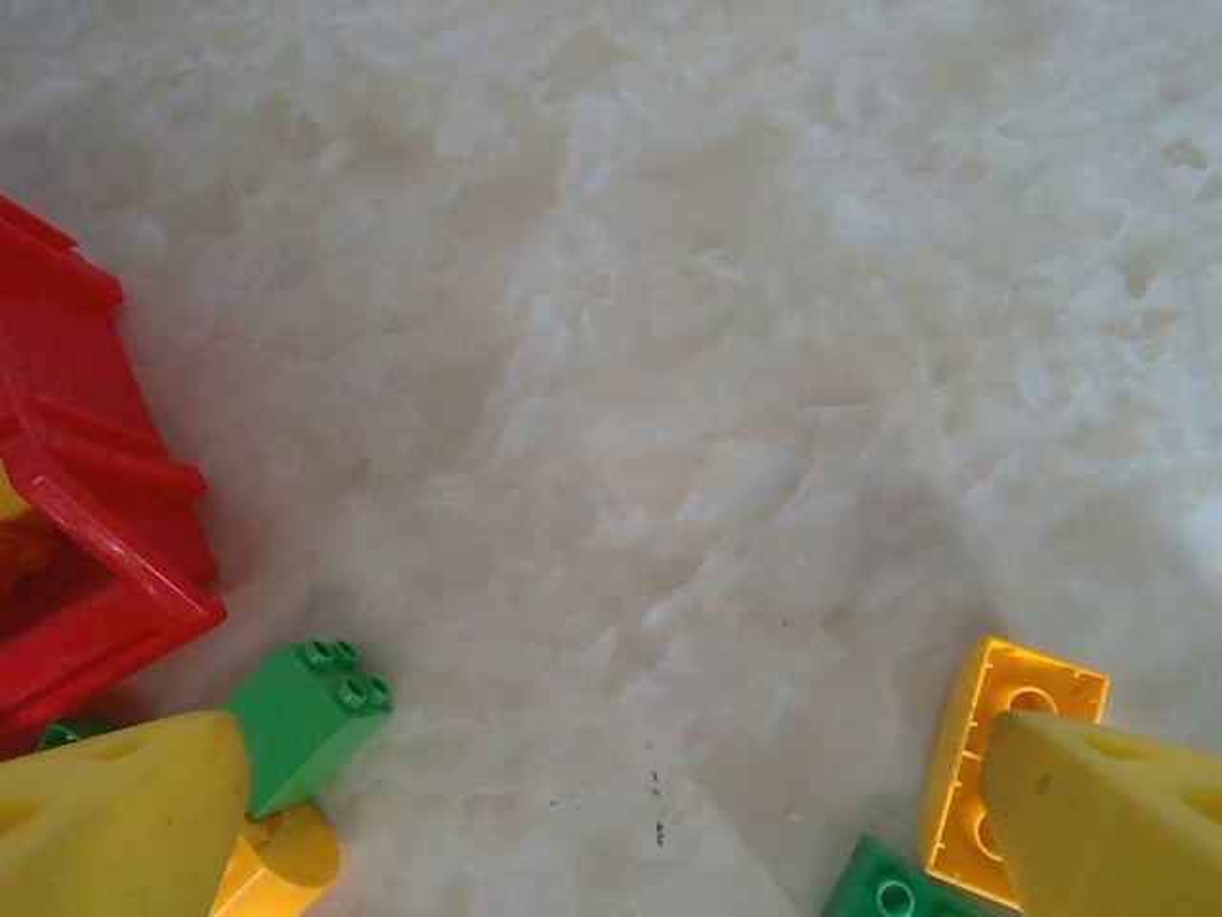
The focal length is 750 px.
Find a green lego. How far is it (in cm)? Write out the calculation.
Position in the image: (308, 707)
Opposite edges: (248, 678), (338, 768)
Size in pixels = √((338 - 248)² + (768 - 678)²) = 127 px
Real size ≈ 4.0 cm
Distance from the camera = focal length × real size / size in pixels = 750 × 4.0 / 127 = 23.6 cm
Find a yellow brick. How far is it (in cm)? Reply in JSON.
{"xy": [287, 854], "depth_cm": 21.0}
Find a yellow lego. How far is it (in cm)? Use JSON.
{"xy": [1003, 677], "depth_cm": 20.4}
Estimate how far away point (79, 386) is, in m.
0.245
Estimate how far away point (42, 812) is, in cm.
6.7
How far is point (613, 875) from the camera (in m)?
0.223
